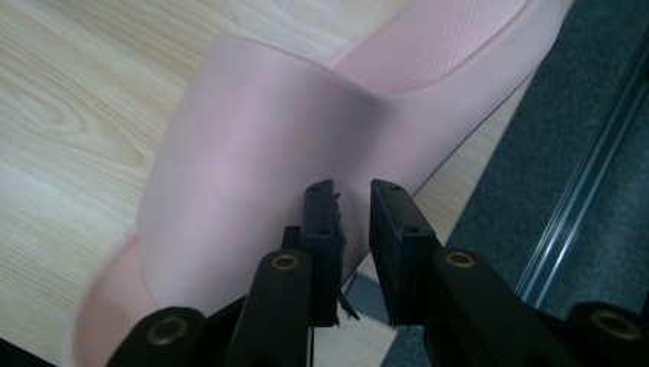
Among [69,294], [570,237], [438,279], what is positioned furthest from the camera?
[570,237]

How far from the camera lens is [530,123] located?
991 millimetres

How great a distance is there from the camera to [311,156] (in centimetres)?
13.5

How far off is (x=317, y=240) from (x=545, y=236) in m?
1.131

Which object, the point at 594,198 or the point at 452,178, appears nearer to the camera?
the point at 452,178

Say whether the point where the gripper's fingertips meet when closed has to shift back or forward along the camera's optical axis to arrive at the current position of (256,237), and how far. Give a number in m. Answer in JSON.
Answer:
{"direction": "forward", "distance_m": 0.025}

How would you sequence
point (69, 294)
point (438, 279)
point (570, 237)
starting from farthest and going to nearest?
point (570, 237)
point (69, 294)
point (438, 279)

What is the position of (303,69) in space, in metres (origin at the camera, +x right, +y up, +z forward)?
(-0.008, 0.043, 0.126)

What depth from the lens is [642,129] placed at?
1020 mm

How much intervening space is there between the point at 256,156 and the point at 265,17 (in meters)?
0.115

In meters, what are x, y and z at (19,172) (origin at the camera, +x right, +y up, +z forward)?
(-0.171, 0.006, 0.185)

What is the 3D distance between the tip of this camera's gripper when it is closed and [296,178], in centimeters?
3.2

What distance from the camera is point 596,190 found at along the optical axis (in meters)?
1.002

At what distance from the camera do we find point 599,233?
99.9cm

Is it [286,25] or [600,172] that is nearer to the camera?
[286,25]

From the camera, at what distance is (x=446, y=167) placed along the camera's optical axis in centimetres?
21.1

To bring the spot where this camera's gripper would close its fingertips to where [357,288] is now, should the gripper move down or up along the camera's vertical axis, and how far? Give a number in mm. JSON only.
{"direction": "down", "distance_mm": 57}

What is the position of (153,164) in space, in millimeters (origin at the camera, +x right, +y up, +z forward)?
(-94, 10, 183)

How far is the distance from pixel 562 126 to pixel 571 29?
301 mm

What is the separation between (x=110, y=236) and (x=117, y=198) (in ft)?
0.072

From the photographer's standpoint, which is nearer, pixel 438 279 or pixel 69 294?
pixel 438 279

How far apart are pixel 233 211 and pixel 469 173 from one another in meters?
0.151

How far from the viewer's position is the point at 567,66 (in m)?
1.007

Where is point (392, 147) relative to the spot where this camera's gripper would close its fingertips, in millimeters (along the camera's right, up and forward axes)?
(21, 22, 33)

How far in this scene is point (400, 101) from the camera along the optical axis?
0.141m

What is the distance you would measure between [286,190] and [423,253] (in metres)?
0.072

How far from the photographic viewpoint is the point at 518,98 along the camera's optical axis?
218 mm
